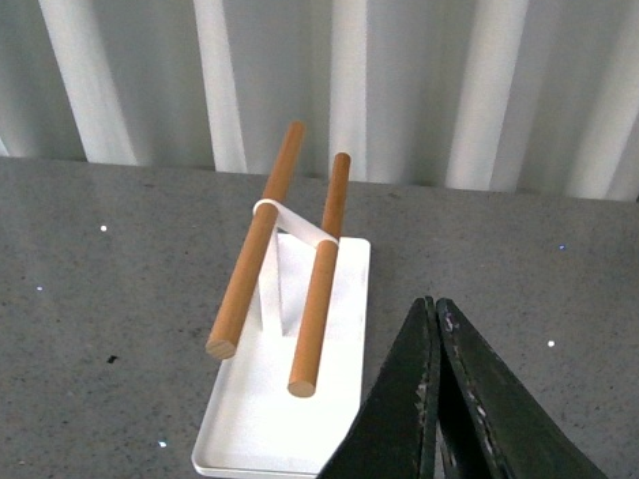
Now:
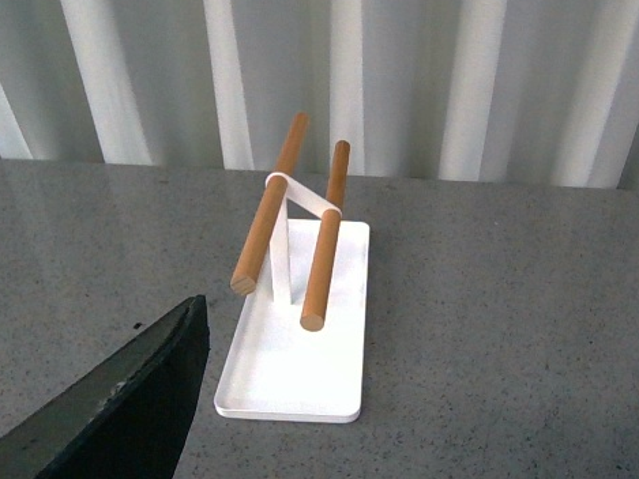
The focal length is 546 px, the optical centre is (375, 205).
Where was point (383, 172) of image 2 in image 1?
[386, 178]
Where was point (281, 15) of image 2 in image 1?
[277, 8]
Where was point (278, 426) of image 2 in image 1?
out of view
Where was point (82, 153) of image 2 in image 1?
[63, 149]
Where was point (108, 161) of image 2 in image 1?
[90, 159]
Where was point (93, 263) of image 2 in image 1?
[67, 281]
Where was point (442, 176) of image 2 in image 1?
[450, 184]
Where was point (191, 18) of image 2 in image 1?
[178, 8]
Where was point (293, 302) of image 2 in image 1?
[285, 334]
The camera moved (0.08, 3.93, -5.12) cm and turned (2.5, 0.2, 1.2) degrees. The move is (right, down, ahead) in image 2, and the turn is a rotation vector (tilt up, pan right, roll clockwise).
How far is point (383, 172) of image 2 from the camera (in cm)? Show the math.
In image 1: (386, 178)
Lens distortion: small
Corrected for the turn = (386, 178) rotated by (-2.5, -0.2, -1.2) degrees = (384, 202)
Shift in y = 202 − 172 = 30 px
Pixels from centre = 202 − 205 = -3 px
Depth = (focal length × move down − pixels from centre × move ahead) ÷ shift = (546 × 3.93 − (-3) × (-5.12)) ÷ 30 = (2145.78 − 15.36) ÷ 30 = 2130.42 ÷ 30 = 71.0 cm
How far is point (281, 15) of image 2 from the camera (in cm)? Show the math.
In image 1: (277, 8)
Lens distortion: small
Corrected for the turn = (277, 8) rotated by (-2.5, -0.2, -1.2) degrees = (273, 36)
Shift in y = 36 − 15 = 21 px
Pixels from centre = 36 − 205 = -169 px
Depth = (focal length × move down − pixels from centre × move ahead) ÷ shift = (546 × 3.93 − (-169) × (-5.12)) ÷ 21 = (2145.78 − 865.28) ÷ 21 = 1280.5 ÷ 21 = 61.0 cm
